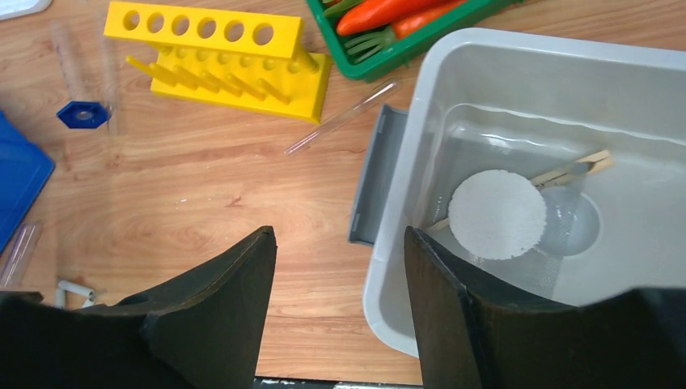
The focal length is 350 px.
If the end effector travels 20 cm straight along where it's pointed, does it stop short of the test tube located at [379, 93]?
yes
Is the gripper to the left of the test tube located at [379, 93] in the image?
yes
